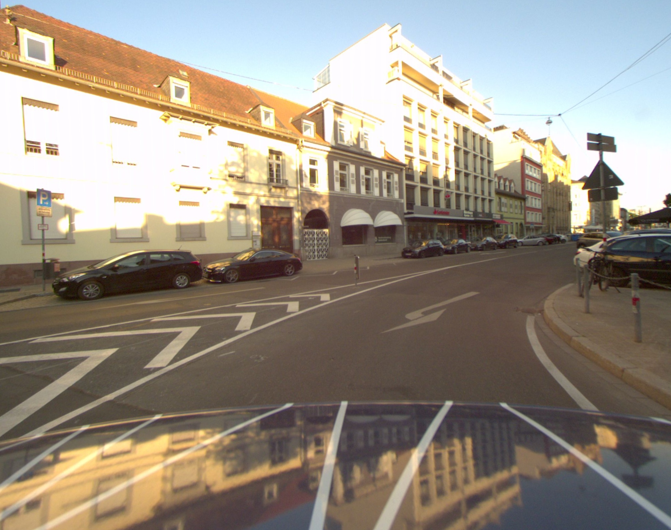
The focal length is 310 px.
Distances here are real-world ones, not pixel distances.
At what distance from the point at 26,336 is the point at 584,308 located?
11537mm

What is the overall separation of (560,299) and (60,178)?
18.0m

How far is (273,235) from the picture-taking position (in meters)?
20.0

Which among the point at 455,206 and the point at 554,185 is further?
the point at 554,185

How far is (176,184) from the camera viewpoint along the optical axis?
1511 cm

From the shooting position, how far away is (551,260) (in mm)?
18973

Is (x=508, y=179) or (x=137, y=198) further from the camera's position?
(x=508, y=179)

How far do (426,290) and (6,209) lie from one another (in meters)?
15.6

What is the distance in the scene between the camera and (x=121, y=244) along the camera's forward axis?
562 inches

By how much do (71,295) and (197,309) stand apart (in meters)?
4.55

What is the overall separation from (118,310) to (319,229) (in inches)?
593

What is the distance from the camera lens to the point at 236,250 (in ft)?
59.4

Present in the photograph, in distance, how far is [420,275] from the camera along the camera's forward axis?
44.8 feet

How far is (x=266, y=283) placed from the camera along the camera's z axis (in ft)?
45.3

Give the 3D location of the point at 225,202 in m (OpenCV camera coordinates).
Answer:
(-6.12, -3.55, 17.47)

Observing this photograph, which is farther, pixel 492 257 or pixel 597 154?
pixel 492 257

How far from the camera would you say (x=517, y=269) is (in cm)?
1489

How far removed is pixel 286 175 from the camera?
66.2 feet

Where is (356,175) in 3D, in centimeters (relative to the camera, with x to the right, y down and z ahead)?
(179, -729, 2468)

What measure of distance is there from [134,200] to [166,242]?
7.68ft

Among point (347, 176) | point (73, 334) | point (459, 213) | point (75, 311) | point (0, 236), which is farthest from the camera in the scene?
point (459, 213)

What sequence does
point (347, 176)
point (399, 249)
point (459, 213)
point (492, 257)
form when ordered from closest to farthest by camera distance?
1. point (492, 257)
2. point (347, 176)
3. point (399, 249)
4. point (459, 213)

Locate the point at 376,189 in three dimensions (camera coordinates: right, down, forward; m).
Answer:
(3.61, -6.55, 26.27)
